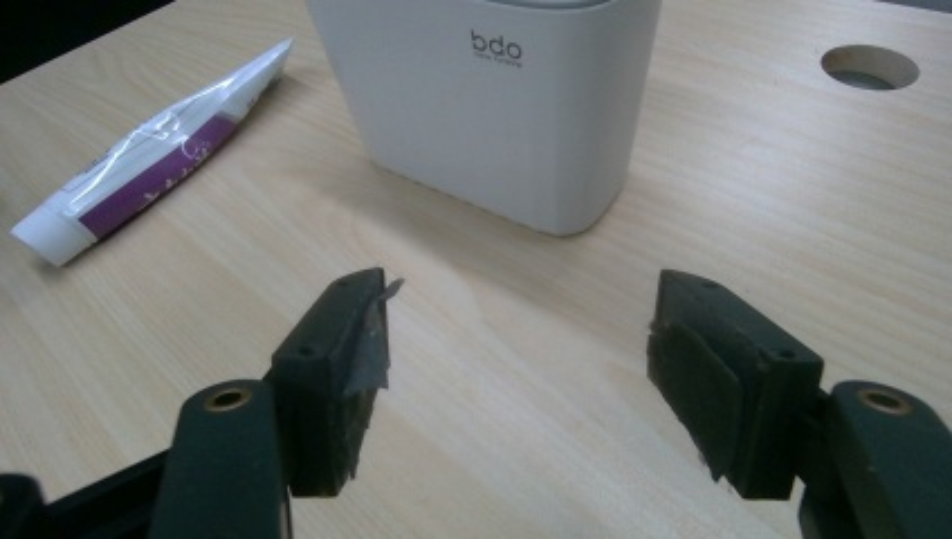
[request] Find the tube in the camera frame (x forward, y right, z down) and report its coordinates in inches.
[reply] (10.9, -7.2, -2.5)
